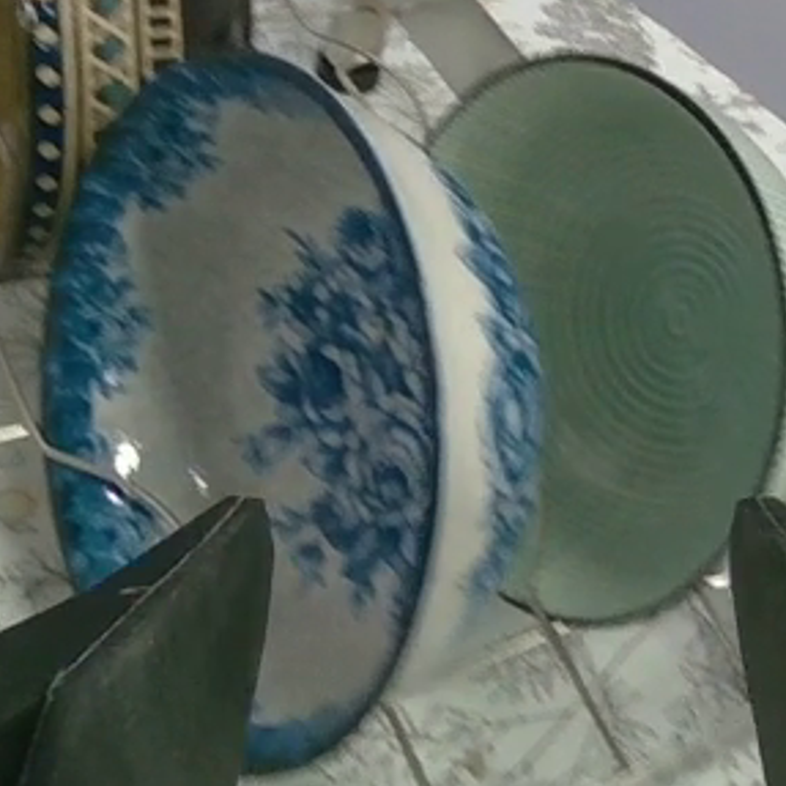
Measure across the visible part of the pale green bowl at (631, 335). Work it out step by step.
True size ≈ 9.8 cm
Edge pixels: (603, 56), (695, 585)
Apparent size = sqrt((695 - 603)^2 + (585 - 56)^2) = 537 px
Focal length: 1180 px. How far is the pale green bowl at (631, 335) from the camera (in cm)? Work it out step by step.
Depth = focal length * true size / apparent size = 1180 * 9.8 / 537 = 21.5 cm
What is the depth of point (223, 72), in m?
0.19
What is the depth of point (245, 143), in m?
0.21
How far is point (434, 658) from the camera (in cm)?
16.6
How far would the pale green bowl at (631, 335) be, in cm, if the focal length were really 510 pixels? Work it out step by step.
Depth = focal length * true size / apparent size = 510 * 9.8 / 537 = 9.3 cm
